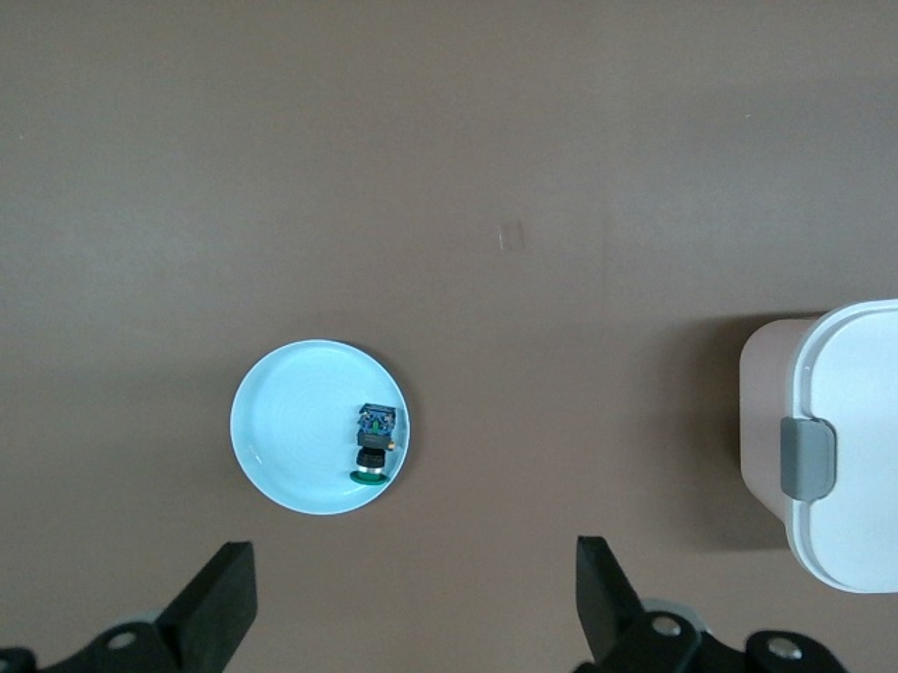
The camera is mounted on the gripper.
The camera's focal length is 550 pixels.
If you were moving the grey latch instead, would you move it right or left, as the camera sees it, to put it dead centre?
A: right
B: left
Answer:
B: left
A snug case is made for the grey latch and another for the light blue plate at pixel column 300, row 398. Which case should the gripper reach for to store the grey latch, the bigger box or the smaller box?
A: the smaller box
B: the bigger box
Answer:
A: the smaller box
Were the grey latch exchanged with an item placed at the very middle of the picture, in which direction, right or left, would the grey latch be carried?
A: left
B: right
Answer:
A: left
